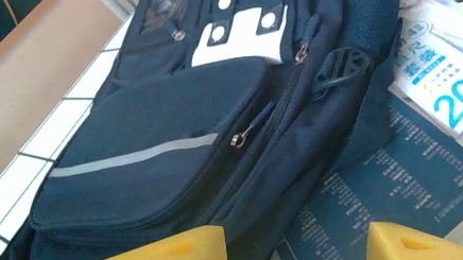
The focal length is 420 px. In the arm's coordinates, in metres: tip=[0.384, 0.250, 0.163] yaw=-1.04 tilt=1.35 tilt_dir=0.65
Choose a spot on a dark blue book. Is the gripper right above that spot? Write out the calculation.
Dark blue book: at (405, 194)
Going straight down, the gripper lands: below the picture
Error right in the picture: about -0.001 m
Error up in the picture: about 0.096 m
Picture right, in the arm's axes = (cos(yaw), sin(yaw)) = (cos(-1.04), sin(-1.04)) = (0.506, -0.862)
Picture up, in the arm's axes = (-sin(yaw), cos(yaw)) = (0.862, 0.506)
Move = error right * picture right + error up * picture up = -0.001 * (0.506, -0.862) + 0.096 * (0.862, 0.506) = (0.082, 0.049) m
New position = tip + move = (0.384, 0.250) + (0.082, 0.049) = (0.466, 0.299) m
Length of the move = sqrt(0.082^2 + 0.049^2) = 0.096 m
Lined up (within 0.02 m)? 0.096 >= 0.02, so no
